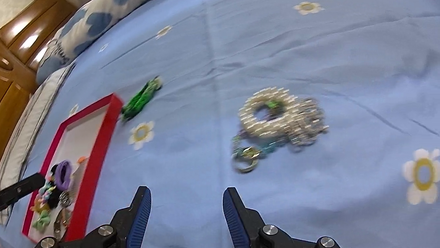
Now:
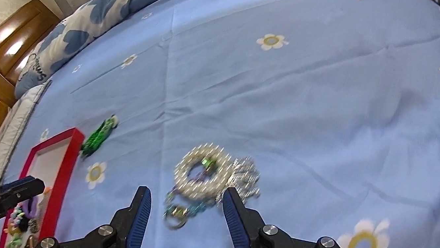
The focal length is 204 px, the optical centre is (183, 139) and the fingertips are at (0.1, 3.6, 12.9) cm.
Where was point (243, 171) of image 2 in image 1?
[310, 108]
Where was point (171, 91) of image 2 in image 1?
[218, 50]
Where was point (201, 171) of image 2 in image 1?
[268, 112]
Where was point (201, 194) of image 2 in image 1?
[273, 132]
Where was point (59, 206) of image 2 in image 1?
[97, 174]
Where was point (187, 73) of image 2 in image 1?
[231, 35]
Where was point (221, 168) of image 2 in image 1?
[289, 106]
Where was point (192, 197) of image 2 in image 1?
[263, 135]
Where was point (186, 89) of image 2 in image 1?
[233, 48]
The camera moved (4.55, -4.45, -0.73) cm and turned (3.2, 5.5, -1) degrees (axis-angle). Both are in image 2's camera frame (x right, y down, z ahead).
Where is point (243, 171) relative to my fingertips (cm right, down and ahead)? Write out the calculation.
Match in image 1: (310, 108)
Lens distortion: too large to triangulate
Depth by eye: about 17.3 cm
Right of the camera = (x - centre x) * depth / focal length = (243 - 183) * 17.3 / 204 = 5.1 cm
Down from the camera = (y - centre y) * depth / focal length = (171 - 139) * 17.3 / 204 = 2.7 cm
From the fingertips = (right, down, depth) - fingertips = (5.1, 2.7, 17.3) - (0.1, 3.6, 12.9) = (5.0, -0.9, 4.4) cm
Between the fingers? no
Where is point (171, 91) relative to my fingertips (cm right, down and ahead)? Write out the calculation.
Match in image 1: (218, 50)
Lens distortion: too large to triangulate
Depth by eye: about 30.6 cm
Right of the camera: about -1.9 cm
Down from the camera: about -7.5 cm
From the fingertips = (right, down, depth) - fingertips = (-1.9, -7.5, 30.6) - (0.1, 3.6, 12.9) = (-2.0, -11.1, 17.7) cm
Between the fingers? no
